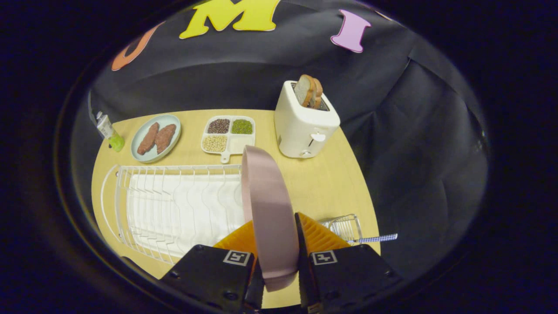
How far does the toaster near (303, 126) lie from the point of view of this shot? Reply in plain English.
The range from the camera to the toaster near (303, 126) is 31 cm.
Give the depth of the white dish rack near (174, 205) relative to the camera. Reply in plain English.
From the viewpoint of this photo, the white dish rack near (174, 205) is 25 cm away.
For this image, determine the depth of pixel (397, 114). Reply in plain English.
Pixel (397, 114) has a depth from the camera of 54 cm.
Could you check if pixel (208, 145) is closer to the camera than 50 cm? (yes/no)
Yes.
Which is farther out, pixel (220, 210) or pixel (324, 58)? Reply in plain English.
Between pixel (220, 210) and pixel (324, 58), the more distant from the lens is pixel (324, 58).
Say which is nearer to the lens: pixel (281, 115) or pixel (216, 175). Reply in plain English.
Looking at pixel (281, 115) and pixel (216, 175), the camera sits closer to pixel (216, 175).
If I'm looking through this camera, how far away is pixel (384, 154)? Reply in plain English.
Pixel (384, 154) is at a depth of 68 cm.
